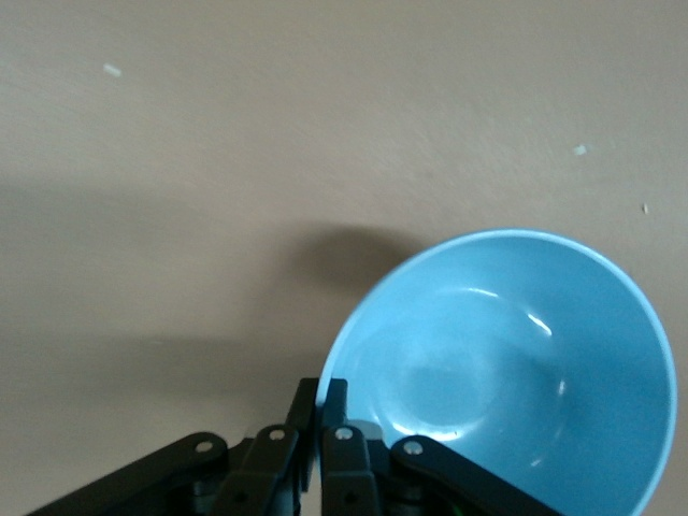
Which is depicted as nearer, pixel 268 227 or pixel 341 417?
pixel 341 417

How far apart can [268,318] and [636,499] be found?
0.165m

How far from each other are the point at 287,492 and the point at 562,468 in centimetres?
12.6

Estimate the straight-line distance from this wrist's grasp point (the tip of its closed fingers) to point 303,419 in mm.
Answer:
37

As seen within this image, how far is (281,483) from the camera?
93 mm

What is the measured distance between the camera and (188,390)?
0.688 feet

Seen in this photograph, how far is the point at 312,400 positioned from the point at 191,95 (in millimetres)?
142

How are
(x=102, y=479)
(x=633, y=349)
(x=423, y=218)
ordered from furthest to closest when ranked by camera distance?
(x=423, y=218) → (x=633, y=349) → (x=102, y=479)

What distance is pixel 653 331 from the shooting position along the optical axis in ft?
0.478

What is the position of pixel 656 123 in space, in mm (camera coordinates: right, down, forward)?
(173, -78, 232)

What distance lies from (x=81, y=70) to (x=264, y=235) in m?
0.104

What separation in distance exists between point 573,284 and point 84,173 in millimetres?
209

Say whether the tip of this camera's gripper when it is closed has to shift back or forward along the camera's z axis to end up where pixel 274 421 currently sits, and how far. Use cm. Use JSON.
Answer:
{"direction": "forward", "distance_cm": 5.7}

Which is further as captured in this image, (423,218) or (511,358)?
(423,218)

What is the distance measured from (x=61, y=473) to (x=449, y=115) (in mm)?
263

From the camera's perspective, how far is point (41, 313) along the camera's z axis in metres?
0.190

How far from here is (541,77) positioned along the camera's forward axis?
0.215m

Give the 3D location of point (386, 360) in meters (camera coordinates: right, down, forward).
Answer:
(0.017, 0.043, 0.182)

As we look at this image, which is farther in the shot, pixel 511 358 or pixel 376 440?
pixel 511 358

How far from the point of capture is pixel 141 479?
97mm

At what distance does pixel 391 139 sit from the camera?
207 millimetres

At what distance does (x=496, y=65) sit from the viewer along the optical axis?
21.0cm

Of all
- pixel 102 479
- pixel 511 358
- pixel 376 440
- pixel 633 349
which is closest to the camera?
pixel 102 479

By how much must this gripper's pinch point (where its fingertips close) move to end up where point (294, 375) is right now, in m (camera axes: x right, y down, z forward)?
(-0.018, -0.003, 0.054)

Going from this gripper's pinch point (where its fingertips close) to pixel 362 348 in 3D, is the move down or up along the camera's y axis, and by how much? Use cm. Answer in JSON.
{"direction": "up", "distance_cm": 2.5}

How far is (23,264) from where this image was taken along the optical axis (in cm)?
18.5

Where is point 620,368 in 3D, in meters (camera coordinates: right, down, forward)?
(0.105, 0.040, 0.158)
